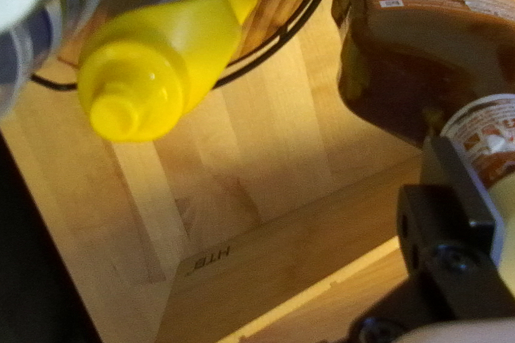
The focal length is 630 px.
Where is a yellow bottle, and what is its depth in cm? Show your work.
Location: (157, 55)
Edge pixels: (131, 8), (212, 87)
Span in the image = √((212 - 131)² + (87 - 8)²) = 113 px
Physical span ≈ 4.4 cm
Depth = focal length × physical span / span in the image = 630 × 4.4 / 113 = 24.5 cm
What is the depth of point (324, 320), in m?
0.481
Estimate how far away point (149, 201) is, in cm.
45.3
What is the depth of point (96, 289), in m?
0.494
